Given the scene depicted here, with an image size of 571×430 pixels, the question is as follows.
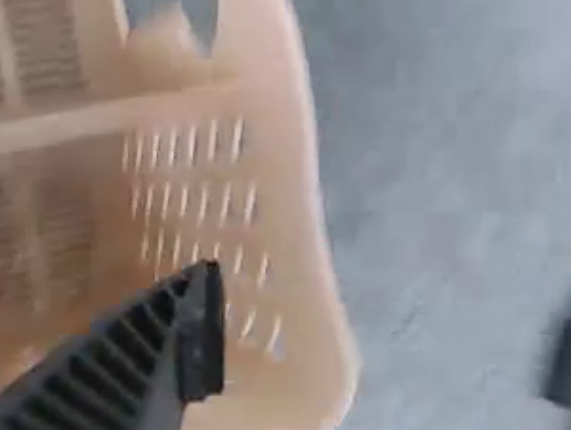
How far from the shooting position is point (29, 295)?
12.08 inches

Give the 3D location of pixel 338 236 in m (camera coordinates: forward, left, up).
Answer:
(0.360, -0.022, -0.009)

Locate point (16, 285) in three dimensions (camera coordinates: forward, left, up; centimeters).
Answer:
(30.5, 9.4, -2.4)

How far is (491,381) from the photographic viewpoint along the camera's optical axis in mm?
397

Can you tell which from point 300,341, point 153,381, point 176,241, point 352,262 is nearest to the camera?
point 153,381

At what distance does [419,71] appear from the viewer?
370 millimetres

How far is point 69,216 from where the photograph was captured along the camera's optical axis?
0.31 metres

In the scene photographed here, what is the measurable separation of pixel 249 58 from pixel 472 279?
0.690 ft

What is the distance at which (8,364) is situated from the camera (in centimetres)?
30.6

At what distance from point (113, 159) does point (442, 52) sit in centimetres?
15.4

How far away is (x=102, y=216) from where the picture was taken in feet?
1.03

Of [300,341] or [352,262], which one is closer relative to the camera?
[300,341]

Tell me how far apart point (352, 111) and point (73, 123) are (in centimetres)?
11.8

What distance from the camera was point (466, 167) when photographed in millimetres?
384

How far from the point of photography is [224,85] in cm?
23.1

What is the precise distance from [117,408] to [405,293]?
28.3cm

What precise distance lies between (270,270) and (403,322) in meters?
0.16

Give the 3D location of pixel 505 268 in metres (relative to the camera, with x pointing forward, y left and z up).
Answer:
(0.397, -0.101, -0.024)

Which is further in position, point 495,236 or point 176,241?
point 495,236

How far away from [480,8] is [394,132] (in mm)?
72

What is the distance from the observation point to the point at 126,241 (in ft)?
1.04

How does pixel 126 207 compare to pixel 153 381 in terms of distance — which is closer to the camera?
pixel 153 381

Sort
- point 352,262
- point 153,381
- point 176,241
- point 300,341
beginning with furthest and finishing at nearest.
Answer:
point 352,262 → point 176,241 → point 300,341 → point 153,381
